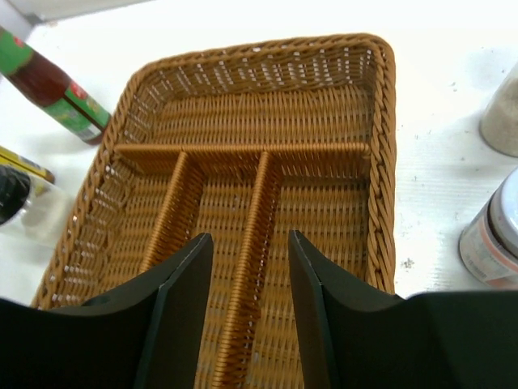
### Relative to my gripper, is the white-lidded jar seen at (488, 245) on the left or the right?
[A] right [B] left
A

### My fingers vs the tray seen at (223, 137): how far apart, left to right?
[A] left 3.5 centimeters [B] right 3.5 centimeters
A

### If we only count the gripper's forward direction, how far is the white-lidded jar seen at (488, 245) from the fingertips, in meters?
0.021 meters

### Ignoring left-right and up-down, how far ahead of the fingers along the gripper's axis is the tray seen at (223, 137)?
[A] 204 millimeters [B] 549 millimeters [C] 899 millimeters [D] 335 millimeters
A

